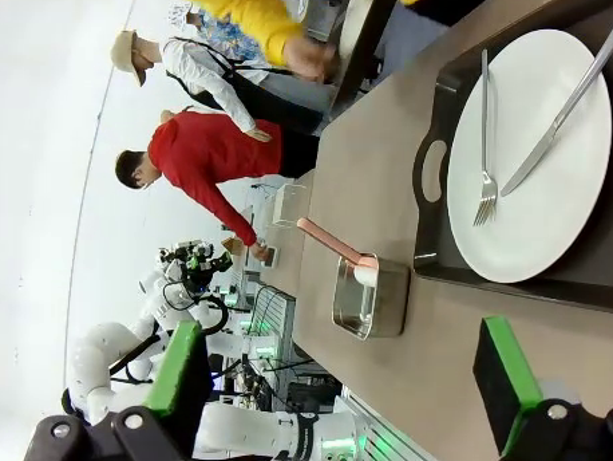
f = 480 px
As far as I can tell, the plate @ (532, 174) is 437 mm from the camera.
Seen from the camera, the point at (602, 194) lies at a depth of 355 mm.
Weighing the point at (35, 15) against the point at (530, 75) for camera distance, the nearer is the point at (530, 75).
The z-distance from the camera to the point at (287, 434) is 1077 mm.
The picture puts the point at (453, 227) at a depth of 548 mm.
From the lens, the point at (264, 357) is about 2222 mm away.
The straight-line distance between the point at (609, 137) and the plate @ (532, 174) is 115 mm.
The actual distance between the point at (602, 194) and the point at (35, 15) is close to 4777 mm.
